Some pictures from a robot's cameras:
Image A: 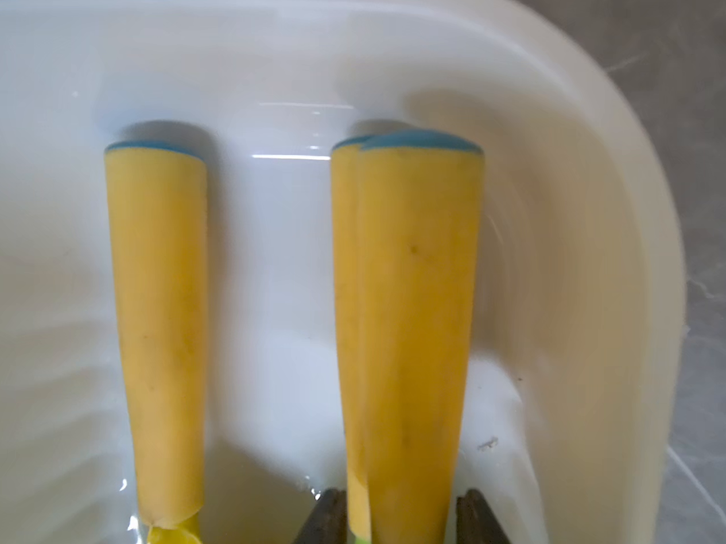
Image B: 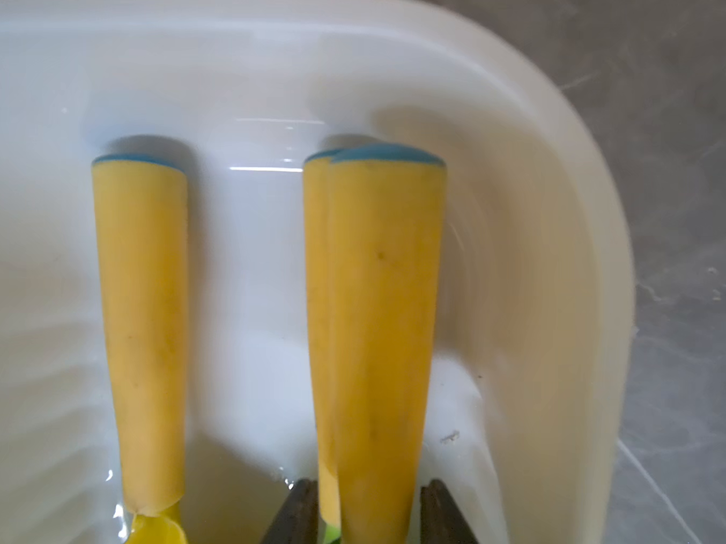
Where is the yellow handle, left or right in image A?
left
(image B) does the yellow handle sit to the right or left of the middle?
left
